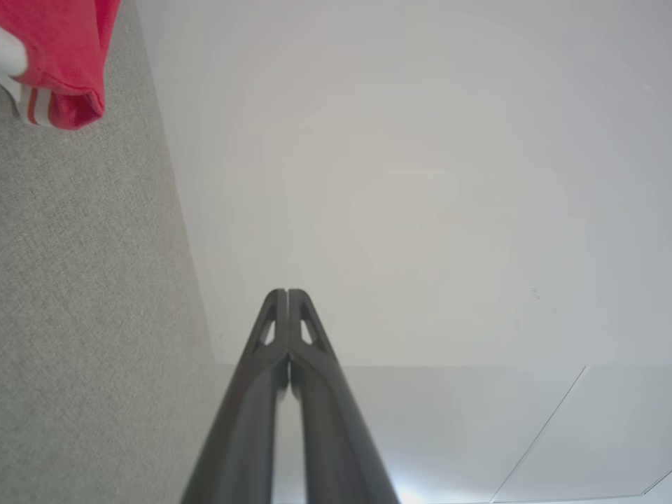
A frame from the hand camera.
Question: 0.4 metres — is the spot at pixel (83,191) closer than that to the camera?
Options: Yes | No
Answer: Yes

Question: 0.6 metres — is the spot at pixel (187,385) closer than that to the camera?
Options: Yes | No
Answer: Yes

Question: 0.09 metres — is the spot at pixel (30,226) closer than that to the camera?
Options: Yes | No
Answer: No

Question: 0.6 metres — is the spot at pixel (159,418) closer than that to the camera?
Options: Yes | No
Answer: Yes

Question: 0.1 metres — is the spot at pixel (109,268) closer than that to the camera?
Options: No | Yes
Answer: No

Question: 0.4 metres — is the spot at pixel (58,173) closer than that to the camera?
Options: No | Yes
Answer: Yes

